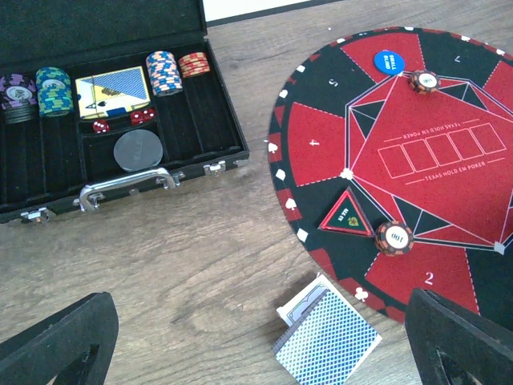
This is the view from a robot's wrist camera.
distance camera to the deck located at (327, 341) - 30.2 centimetres.
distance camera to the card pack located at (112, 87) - 42.6 centimetres.
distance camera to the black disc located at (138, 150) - 40.0 centimetres.
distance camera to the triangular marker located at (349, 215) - 39.0 centimetres.
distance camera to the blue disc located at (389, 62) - 49.5 centimetres.
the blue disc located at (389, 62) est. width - 4.9 centimetres.
